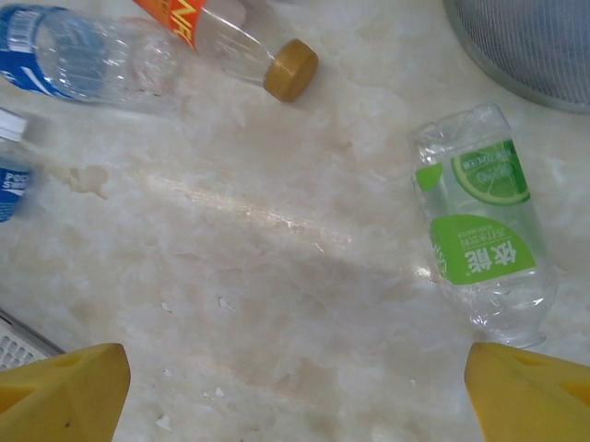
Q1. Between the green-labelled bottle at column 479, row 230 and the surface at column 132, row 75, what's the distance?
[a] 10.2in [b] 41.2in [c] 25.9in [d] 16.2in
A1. [a]

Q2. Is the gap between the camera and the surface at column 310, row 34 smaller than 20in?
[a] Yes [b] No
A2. [a]

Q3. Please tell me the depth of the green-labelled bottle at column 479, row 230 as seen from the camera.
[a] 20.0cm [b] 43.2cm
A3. [a]

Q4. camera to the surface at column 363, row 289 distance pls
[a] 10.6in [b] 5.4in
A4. [a]

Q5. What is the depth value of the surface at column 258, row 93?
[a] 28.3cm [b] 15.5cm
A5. [a]

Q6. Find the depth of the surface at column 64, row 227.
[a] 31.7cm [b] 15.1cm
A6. [a]

